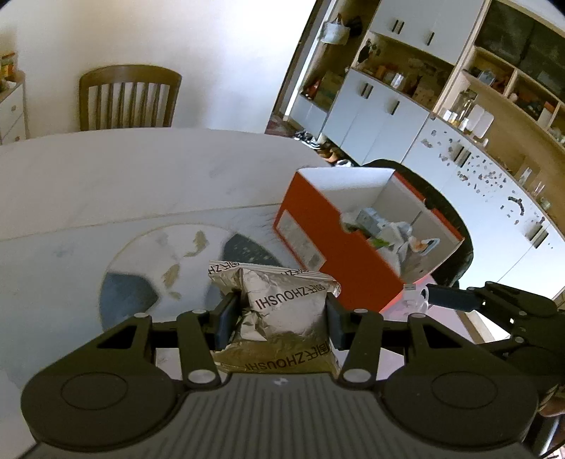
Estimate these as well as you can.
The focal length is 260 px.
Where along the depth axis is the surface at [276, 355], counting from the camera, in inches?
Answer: 4.6 in.
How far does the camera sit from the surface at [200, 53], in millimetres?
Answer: 931 mm.
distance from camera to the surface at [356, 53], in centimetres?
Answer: 207.5 cm.
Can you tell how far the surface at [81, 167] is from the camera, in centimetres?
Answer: 35.8 cm.
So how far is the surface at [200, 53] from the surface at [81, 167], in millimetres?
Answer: 894 mm.
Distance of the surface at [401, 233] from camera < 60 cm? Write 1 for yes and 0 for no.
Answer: 1
